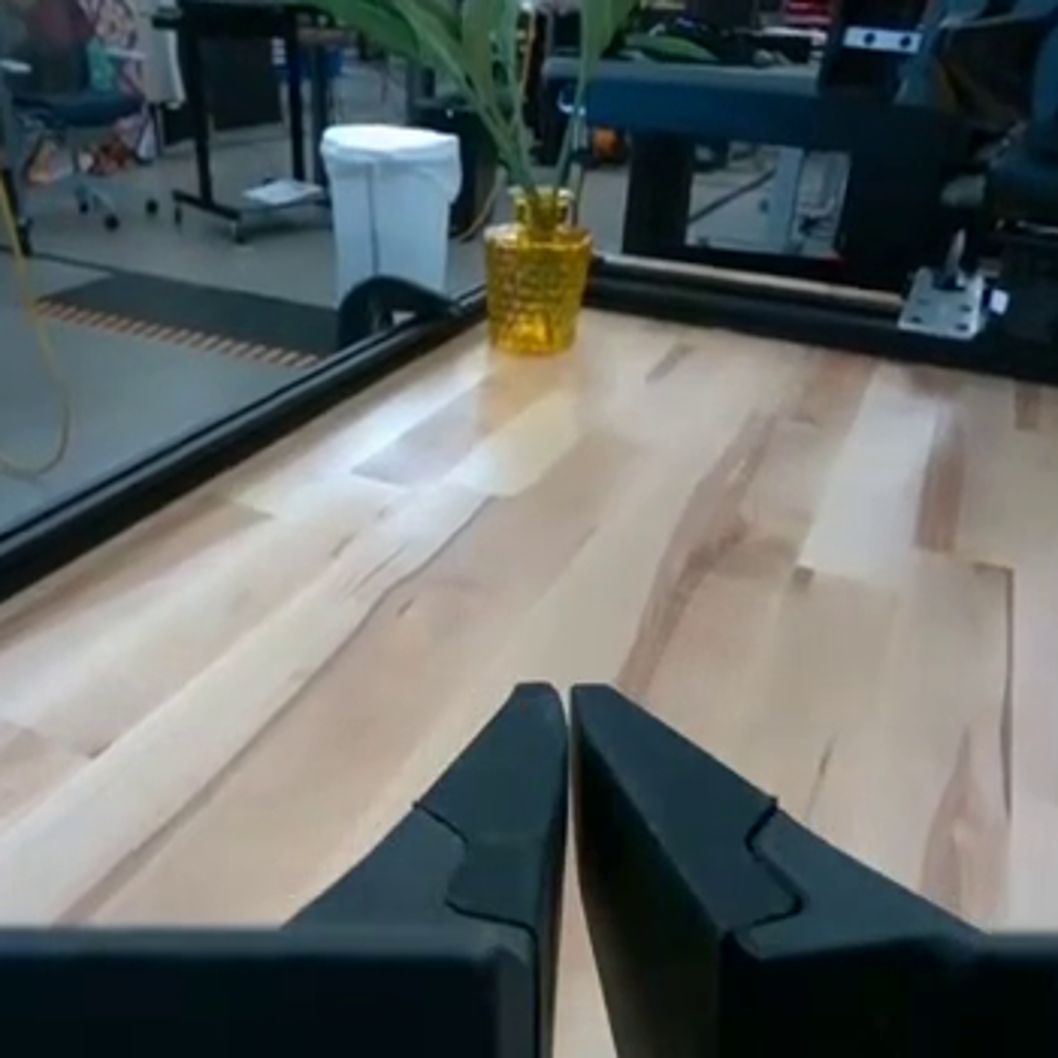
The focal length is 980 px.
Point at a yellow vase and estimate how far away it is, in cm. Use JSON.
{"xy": [536, 246], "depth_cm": 63.5}
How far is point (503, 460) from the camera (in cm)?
51.0
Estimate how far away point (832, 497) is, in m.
0.484
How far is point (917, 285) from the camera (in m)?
0.755
